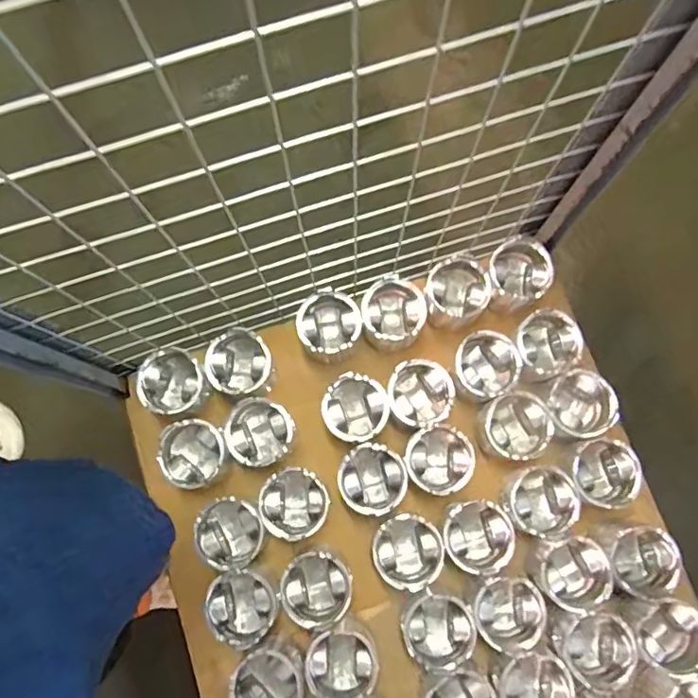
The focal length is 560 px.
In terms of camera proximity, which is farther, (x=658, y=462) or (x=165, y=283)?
(x=658, y=462)

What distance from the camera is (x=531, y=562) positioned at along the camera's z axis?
30.44 inches

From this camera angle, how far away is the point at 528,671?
0.734 meters

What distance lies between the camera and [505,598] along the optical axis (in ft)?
2.481

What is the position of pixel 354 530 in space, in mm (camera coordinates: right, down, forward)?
(8, 264, 810)

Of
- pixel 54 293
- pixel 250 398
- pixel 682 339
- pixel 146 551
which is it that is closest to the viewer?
pixel 146 551

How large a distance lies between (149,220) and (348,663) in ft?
2.035

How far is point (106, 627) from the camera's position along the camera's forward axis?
1.485ft

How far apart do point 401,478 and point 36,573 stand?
0.449 meters

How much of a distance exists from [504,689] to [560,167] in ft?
2.111

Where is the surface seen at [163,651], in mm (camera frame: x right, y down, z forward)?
(-374, 609, 1120)

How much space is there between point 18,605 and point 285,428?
1.359 feet

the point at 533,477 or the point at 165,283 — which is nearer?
the point at 165,283

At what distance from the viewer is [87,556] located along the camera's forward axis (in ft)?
1.395

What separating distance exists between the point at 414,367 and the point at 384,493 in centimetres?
18.4

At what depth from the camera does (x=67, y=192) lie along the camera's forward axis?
40.0 cm

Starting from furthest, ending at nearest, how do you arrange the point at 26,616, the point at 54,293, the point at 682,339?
the point at 682,339, the point at 54,293, the point at 26,616

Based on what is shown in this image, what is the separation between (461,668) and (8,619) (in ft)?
1.766

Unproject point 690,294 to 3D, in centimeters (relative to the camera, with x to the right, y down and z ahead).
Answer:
(76.0, -12.1, 123.5)

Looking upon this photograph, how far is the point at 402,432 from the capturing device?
31.72 inches

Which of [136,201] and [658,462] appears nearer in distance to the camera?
[136,201]

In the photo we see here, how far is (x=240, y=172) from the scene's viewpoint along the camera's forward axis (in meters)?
0.447

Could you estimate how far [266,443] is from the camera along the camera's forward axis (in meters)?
0.799
